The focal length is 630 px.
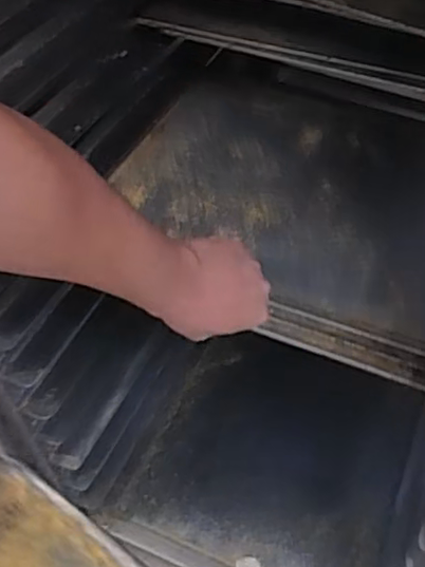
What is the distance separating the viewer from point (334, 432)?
1.066 m

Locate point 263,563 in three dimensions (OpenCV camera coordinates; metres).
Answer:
(0.078, 0.397, 0.943)

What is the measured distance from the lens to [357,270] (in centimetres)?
63.8

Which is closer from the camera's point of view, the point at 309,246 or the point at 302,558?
the point at 309,246

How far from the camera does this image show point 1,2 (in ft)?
1.569

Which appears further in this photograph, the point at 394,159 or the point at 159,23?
the point at 394,159

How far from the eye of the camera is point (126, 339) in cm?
86.4

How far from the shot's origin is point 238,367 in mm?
1168

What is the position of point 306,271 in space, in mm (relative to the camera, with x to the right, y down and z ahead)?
(97, -13, 640)

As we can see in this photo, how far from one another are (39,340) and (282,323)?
274mm

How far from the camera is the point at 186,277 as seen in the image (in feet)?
1.651

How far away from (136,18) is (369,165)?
31.6cm

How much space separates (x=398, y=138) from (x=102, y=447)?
22.80 inches

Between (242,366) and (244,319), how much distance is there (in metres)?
0.615

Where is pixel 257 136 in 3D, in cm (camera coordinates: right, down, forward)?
(5.7, -18.4, 77.4)

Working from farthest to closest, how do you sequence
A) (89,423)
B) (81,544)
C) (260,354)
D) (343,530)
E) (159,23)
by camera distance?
(260,354) → (343,530) → (89,423) → (159,23) → (81,544)

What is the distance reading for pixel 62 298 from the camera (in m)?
0.736

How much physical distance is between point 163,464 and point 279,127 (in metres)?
0.575

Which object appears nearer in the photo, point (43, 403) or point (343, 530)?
point (43, 403)

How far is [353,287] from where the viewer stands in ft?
2.052

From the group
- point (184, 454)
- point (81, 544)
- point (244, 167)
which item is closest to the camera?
point (81, 544)

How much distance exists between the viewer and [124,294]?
0.478 m

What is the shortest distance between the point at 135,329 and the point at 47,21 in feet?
1.449
